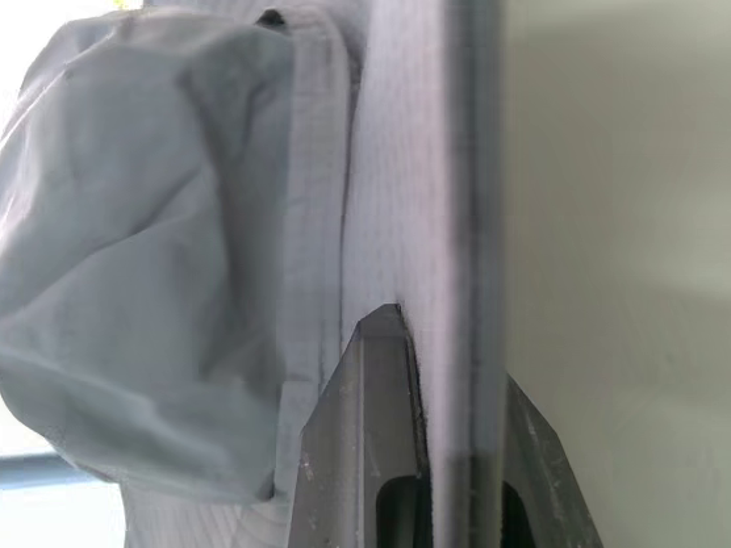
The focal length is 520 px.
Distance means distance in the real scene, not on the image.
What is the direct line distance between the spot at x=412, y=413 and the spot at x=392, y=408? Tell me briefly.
Roughly 0.003 m.

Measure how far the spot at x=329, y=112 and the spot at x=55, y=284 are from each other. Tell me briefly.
Close to 0.086 m.

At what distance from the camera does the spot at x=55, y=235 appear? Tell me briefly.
0.135 m, roughly.

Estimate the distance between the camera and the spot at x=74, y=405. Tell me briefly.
Depth: 0.143 m.

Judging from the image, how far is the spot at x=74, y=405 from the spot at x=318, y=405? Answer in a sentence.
They're about 0.106 m apart.

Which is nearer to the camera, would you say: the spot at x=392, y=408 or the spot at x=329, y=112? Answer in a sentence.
The spot at x=392, y=408 is the nearer one.

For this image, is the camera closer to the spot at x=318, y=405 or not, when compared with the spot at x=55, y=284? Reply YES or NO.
YES.

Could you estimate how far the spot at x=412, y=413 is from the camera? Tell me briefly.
Roughly 0.068 m.

